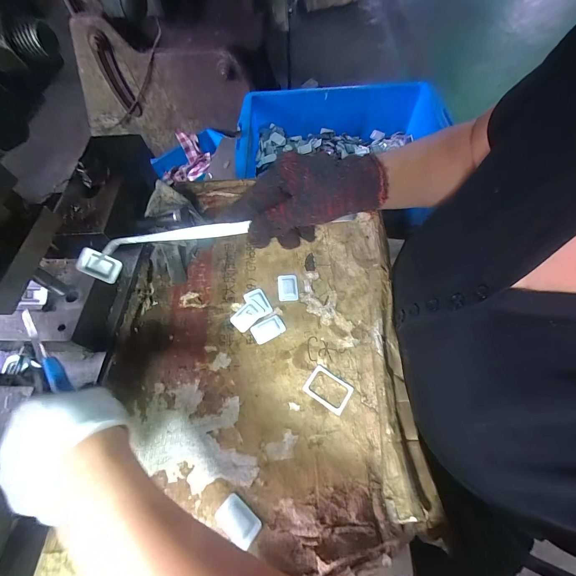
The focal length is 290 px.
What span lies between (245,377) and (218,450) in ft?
0.252

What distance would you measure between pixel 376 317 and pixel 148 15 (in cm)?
151.9

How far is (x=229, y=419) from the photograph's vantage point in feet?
1.022

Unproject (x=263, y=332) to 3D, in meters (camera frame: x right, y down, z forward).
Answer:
(-0.031, 0.056, 0.358)

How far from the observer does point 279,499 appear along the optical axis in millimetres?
277

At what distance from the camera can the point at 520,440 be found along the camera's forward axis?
6.78 inches

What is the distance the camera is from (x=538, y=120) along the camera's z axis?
26.7cm

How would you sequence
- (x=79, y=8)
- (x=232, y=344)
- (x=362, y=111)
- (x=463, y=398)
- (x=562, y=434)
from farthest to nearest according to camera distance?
(x=79, y=8)
(x=362, y=111)
(x=232, y=344)
(x=463, y=398)
(x=562, y=434)

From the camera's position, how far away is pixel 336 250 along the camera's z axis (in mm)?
416

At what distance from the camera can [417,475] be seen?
258 millimetres

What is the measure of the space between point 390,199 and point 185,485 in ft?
1.220

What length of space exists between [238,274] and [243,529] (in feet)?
0.916

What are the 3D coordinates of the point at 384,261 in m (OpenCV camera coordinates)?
(0.125, -0.034, 0.371)

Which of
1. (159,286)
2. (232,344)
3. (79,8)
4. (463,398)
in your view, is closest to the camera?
(463,398)

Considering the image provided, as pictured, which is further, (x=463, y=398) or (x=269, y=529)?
(x=269, y=529)

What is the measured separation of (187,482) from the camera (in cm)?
28.7

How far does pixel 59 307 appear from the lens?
1.024 ft

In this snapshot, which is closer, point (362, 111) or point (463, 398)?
point (463, 398)

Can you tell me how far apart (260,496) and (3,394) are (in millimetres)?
266

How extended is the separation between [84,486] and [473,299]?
0.945 feet

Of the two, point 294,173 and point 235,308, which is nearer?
point 294,173

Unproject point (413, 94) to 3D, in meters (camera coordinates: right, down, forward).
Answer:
(0.333, -0.513, 0.757)

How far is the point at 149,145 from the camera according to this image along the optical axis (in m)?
1.571
